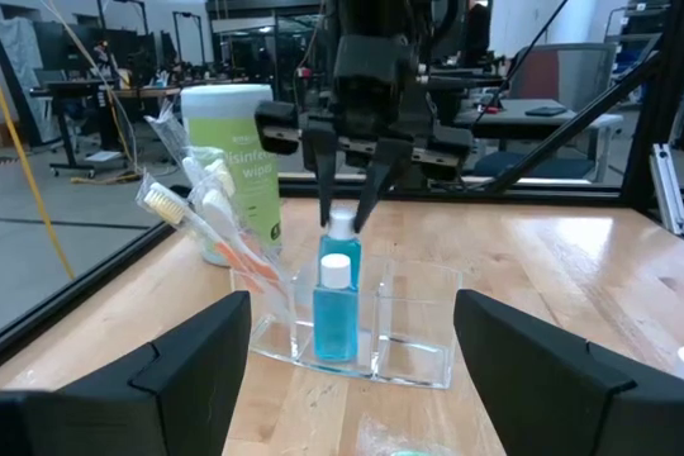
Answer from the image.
Is it at most 0.1m in a straight line from the gripper's fingertips to the white cap at pixel (336, 264)?
Answer: no
Avoiding the small blue bottle at pixel (336, 305): gripper up or down in frame?
Answer: up
